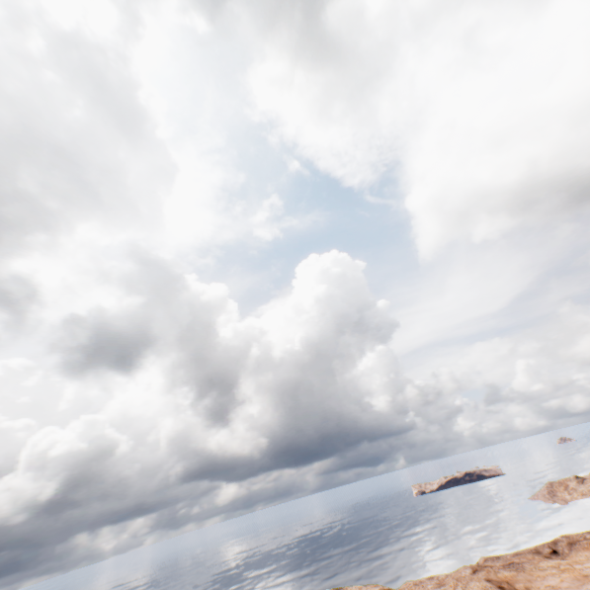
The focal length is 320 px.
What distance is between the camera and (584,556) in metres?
42.5

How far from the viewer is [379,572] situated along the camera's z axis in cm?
7659

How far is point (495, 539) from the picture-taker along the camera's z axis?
79.3m

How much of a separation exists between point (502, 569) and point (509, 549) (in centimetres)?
4874

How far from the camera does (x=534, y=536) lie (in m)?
75.0

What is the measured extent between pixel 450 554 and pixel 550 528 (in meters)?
25.2

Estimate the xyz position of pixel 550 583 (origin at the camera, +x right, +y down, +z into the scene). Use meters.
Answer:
(26.11, 29.42, 32.60)

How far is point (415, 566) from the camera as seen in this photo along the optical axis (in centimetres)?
7471

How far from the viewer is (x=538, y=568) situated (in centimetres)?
3672

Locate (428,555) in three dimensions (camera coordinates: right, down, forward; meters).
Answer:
(33.40, 65.41, 79.51)

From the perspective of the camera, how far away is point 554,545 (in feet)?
152

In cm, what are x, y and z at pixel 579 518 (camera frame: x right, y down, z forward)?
(6991, 5478, 7891)

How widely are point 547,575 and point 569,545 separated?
17.4 metres

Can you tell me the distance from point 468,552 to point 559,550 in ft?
129

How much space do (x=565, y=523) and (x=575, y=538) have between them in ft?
144

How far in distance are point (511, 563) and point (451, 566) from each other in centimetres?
4189

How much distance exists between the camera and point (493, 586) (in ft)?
105

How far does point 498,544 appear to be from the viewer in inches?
2982
